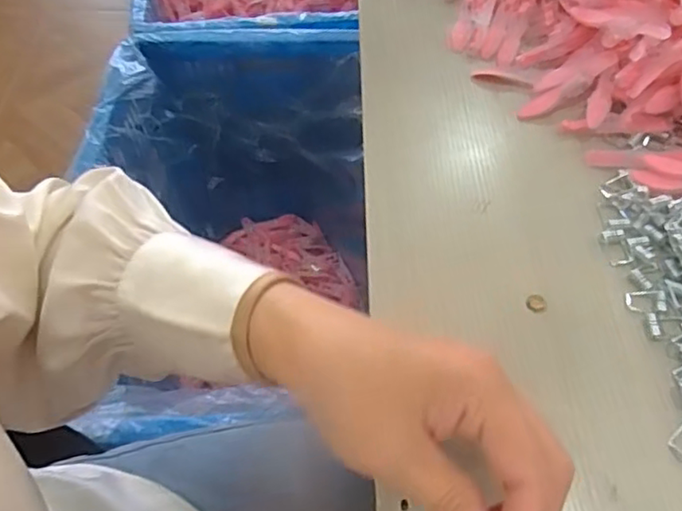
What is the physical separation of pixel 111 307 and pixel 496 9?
1.171 feet

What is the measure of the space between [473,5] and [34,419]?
1.387 ft

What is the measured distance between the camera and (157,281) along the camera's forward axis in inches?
11.94

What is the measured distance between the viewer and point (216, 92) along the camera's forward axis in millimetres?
1053

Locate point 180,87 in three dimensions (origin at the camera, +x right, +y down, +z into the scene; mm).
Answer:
(-269, -287, 1044)

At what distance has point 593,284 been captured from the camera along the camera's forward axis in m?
0.35

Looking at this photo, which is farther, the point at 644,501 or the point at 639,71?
the point at 639,71

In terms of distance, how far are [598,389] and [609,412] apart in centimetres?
1.4

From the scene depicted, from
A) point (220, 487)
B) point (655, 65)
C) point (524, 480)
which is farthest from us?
point (220, 487)

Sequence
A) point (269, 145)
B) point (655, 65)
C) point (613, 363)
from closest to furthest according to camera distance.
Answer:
1. point (613, 363)
2. point (655, 65)
3. point (269, 145)

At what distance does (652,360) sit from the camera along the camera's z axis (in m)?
0.31

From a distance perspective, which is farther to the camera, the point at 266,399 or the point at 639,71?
the point at 266,399

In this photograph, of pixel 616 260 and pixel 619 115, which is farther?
pixel 619 115

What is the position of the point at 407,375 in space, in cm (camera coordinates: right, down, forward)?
(2.6, 4.5, 23.0)

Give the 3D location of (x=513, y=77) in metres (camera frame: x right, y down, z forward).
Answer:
(0.130, -0.134, 0.432)

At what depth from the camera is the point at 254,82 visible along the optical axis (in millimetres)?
1039

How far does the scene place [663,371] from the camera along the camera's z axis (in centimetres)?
31.0

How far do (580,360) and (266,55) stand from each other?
0.82 meters

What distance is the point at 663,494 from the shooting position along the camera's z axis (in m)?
0.28

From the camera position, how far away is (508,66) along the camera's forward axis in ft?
1.44

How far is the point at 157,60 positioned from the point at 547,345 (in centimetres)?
86.8

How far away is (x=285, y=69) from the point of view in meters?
1.02

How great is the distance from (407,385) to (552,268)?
17.9 cm
